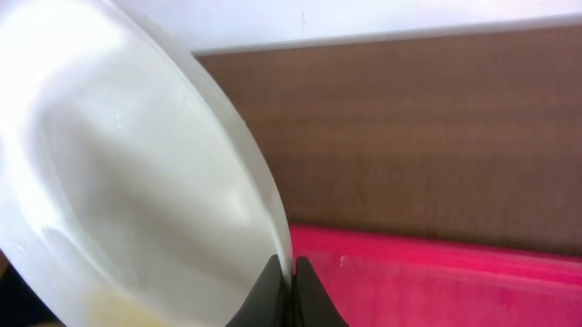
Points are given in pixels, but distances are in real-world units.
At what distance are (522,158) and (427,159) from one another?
7.2 centimetres

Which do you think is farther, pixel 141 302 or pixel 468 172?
pixel 468 172

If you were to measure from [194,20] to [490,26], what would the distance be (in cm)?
32.6

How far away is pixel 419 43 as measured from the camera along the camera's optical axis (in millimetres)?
318

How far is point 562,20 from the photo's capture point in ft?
0.943

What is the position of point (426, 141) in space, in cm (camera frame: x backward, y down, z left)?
(-26.4, -1.9, -12.4)

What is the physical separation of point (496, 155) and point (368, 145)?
0.340 ft

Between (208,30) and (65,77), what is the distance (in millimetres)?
284

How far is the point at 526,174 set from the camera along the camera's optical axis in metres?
0.231

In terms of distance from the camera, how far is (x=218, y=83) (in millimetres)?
361

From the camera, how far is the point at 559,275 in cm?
19.5

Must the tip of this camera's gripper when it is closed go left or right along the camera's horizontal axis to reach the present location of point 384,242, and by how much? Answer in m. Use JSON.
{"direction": "right", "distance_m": 0.075}

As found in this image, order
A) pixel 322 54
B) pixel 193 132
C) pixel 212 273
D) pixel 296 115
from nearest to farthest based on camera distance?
1. pixel 193 132
2. pixel 212 273
3. pixel 296 115
4. pixel 322 54

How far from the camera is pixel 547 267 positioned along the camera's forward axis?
0.651ft

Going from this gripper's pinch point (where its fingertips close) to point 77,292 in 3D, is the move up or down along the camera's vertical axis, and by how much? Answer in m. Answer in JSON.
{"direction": "down", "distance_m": 0.028}

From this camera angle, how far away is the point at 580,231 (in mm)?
206

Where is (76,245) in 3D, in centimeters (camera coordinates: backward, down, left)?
(-13.5, 3.9, 9.8)

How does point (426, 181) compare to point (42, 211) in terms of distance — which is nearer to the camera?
point (42, 211)

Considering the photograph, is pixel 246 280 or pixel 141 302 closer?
pixel 246 280

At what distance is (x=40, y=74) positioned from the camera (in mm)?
108

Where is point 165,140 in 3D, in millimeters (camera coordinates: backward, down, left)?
(-105, -8, 44)

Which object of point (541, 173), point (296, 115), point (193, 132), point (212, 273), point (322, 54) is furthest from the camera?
point (322, 54)

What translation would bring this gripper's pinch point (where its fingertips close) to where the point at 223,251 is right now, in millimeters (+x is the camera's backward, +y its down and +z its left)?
(-20, 0, 25)

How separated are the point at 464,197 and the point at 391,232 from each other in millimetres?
64

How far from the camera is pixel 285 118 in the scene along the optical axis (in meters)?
0.312

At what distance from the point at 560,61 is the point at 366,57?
0.575ft

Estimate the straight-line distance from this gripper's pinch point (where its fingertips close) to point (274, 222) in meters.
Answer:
0.016
